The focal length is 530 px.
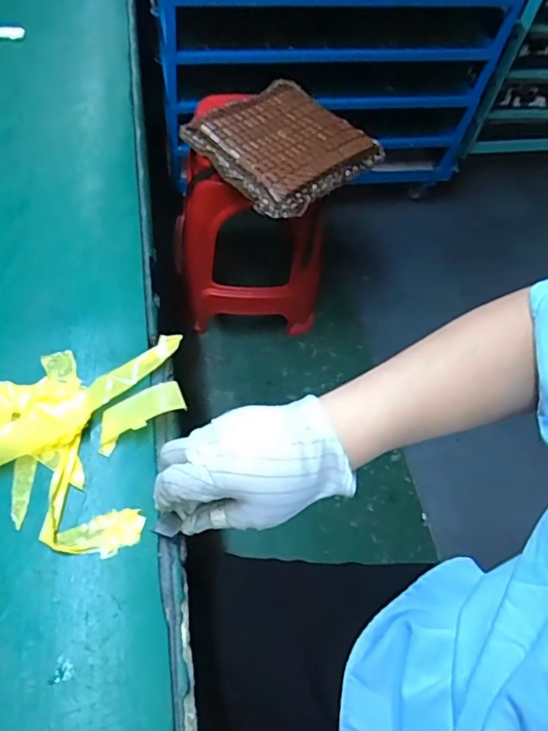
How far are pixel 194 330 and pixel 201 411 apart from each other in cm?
24.9

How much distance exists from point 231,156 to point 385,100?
0.67 meters

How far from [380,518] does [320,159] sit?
76.5cm

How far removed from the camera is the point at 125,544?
372 millimetres

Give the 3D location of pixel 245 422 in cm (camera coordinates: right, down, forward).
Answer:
(-2.0, 3.9, 36.0)

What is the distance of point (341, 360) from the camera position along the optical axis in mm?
1440

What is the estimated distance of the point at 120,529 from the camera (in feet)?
1.24

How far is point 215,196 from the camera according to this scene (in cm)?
114.3

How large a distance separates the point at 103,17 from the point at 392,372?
2.623 ft

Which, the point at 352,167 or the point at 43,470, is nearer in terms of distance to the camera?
the point at 43,470

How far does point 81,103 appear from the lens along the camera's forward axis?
2.291ft

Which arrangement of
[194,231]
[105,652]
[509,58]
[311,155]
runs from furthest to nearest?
[509,58], [194,231], [311,155], [105,652]

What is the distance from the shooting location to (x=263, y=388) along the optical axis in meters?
1.33

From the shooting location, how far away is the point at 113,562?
1.196 feet

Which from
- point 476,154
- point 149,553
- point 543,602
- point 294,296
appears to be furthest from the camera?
point 476,154

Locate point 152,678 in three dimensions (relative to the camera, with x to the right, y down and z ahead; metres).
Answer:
(-0.077, 0.198, 0.326)

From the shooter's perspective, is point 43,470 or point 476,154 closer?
point 43,470

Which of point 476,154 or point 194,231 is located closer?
point 194,231

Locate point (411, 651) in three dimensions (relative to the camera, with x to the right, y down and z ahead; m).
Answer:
(0.108, 0.225, 0.423)

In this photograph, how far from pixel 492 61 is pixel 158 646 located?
1767 mm

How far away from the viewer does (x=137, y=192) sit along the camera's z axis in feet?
1.93

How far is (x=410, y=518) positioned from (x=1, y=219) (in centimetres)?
99.3

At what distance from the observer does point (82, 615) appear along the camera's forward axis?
0.34m
